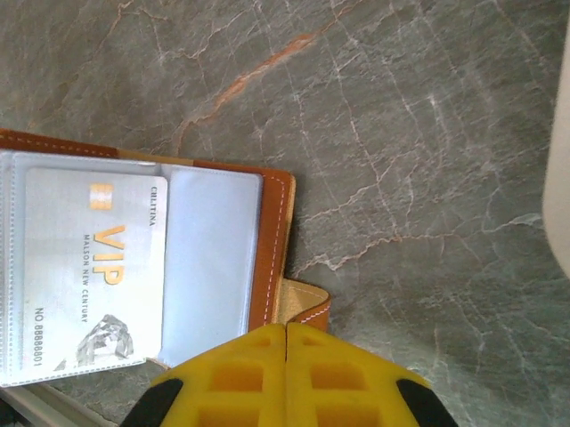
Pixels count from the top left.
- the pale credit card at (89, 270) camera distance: 13.1 cm.
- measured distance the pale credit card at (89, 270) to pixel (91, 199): 2.7 cm.
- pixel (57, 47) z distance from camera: 23.9 cm.
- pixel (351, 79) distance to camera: 12.4 cm.
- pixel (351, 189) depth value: 12.3 cm.
